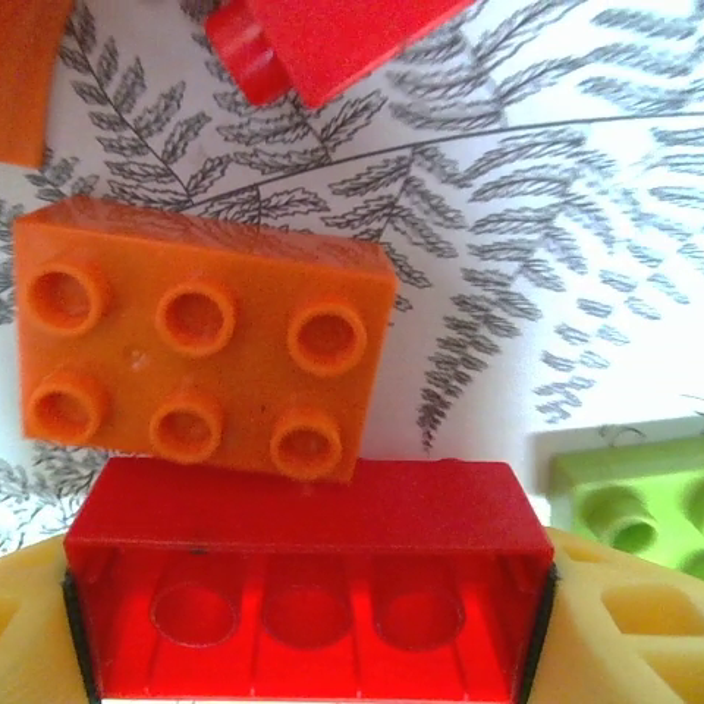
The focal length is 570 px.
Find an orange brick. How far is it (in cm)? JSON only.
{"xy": [182, 338], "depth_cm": 7.1}
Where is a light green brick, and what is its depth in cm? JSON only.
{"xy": [675, 502], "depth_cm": 9.5}
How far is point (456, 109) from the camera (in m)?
0.080
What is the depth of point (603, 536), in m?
0.094
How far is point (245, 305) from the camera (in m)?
0.071
